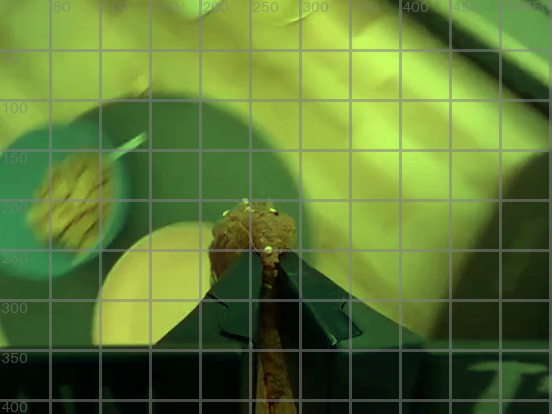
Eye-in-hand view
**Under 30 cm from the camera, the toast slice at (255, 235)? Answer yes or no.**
Yes

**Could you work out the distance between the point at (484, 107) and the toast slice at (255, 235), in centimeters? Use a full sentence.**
As the crow flies, the point at (484, 107) to the toast slice at (255, 235) is 35.9 cm.

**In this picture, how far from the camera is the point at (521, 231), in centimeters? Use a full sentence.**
The estimated depth of the point at (521, 231) from the camera is 29.9 cm.

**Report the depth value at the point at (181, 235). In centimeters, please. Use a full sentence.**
Measured from the camera, the point at (181, 235) is 37.3 cm away.

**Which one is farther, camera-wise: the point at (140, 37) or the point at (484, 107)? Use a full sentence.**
Between the point at (140, 37) and the point at (484, 107), the more distant from the lens is the point at (140, 37).

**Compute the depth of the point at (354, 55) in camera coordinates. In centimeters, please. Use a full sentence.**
The camera depth at the point at (354, 55) is 40.6 cm.

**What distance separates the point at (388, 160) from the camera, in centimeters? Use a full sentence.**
The point at (388, 160) is at a depth of 38.5 cm.

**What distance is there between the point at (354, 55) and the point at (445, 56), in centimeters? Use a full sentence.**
The distance of the point at (354, 55) from the point at (445, 56) is about 9.0 cm.

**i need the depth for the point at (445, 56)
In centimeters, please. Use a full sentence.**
Relative to the camera, the point at (445, 56) sits at a depth of 39.4 cm.

